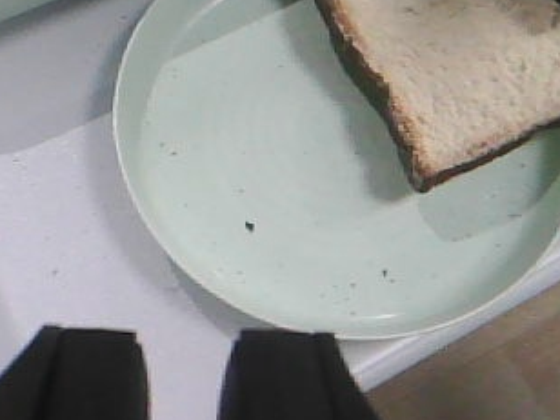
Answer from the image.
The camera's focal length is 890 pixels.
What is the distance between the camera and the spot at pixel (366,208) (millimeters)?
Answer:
Approximately 362 millimeters
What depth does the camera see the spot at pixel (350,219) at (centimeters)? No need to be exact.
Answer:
Approximately 36 centimeters
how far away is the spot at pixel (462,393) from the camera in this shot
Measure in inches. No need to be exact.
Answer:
Approximately 46 inches
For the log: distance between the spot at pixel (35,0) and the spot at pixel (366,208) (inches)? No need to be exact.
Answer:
Approximately 6 inches
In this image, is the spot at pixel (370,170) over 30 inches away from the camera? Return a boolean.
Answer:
False
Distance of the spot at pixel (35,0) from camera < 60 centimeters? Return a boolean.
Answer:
True
